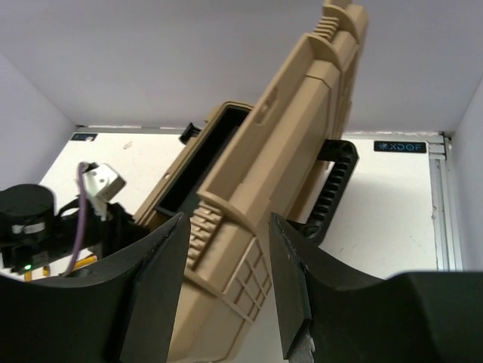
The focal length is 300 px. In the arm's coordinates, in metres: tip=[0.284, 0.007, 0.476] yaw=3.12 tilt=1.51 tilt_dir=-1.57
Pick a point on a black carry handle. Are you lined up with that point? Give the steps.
Black carry handle: at (341, 151)
Spot straight below the gripper: (303, 345)
Error right in the picture ≈ 0.087 m
Error up in the picture ≈ 0.161 m
Picture right, in the arm's axes = (cos(yaw), sin(yaw)) = (cos(3.12), sin(3.12)) = (-1.000, 0.022)
Picture up, in the arm's axes = (-sin(yaw), cos(yaw)) = (-0.022, -1.000)
Move = error right × picture right + error up × picture up = 0.087 × (-1.000, 0.022) + 0.161 × (-0.022, -1.000) = (-0.091, -0.159) m
Target = tip + move = (0.284, 0.007) + (-0.091, -0.159) = (0.193, -0.152) m
Length of the move = √((-0.091)² + (-0.159)²) = 0.183 m
Lined up (within 0.02 m)? 0.183 ≥ 0.02, so no
